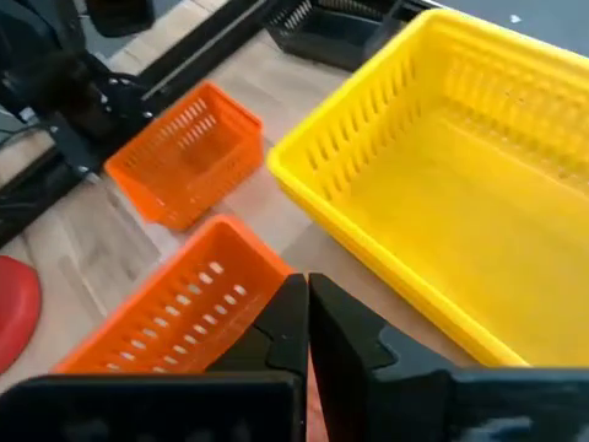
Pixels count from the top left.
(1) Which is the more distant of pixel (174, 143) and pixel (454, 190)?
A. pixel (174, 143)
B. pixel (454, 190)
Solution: A
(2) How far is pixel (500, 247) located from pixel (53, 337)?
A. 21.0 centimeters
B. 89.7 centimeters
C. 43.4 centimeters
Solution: C
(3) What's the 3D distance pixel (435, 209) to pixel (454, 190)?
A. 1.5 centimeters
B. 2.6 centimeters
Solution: A
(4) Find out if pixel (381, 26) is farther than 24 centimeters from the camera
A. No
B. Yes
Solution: B
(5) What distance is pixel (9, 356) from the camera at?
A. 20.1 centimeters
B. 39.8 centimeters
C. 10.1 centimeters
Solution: B
